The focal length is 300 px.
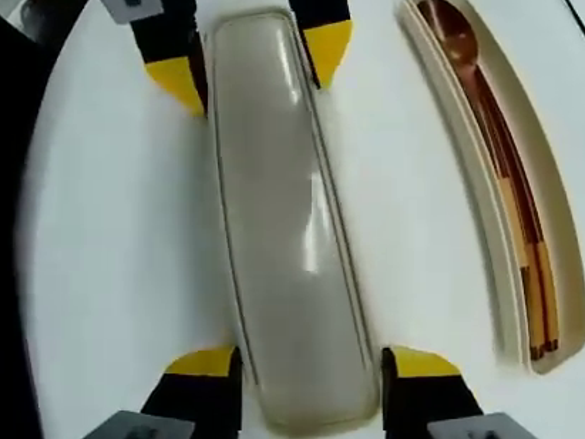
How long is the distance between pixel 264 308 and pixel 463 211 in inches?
4.13

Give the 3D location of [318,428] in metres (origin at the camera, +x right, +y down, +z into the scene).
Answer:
(0.010, 0.093, 0.110)

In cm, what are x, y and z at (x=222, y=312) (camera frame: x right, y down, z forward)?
(-3.1, 4.2, 12.8)

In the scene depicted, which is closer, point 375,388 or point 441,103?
point 375,388

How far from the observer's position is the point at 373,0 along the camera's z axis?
0.170m

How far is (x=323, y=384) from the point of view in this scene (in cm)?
11.6

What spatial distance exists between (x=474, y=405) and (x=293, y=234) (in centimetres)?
9.7

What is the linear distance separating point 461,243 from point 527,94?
9.8 centimetres

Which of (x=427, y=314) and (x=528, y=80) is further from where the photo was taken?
(x=528, y=80)

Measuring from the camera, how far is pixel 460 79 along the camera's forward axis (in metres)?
0.138

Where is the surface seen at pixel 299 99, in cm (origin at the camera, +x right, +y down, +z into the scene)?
(0.3, -5.8, 13.8)

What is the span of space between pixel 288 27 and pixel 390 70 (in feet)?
0.218

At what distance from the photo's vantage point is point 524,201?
0.398 ft

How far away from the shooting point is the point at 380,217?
0.133m

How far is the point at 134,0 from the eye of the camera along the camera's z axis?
7.7cm

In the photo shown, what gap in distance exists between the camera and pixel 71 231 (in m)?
0.142

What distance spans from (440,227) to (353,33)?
0.421 feet

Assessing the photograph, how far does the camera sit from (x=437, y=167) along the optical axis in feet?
0.448

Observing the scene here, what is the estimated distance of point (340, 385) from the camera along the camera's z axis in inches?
4.52

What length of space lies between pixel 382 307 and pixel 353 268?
22 mm
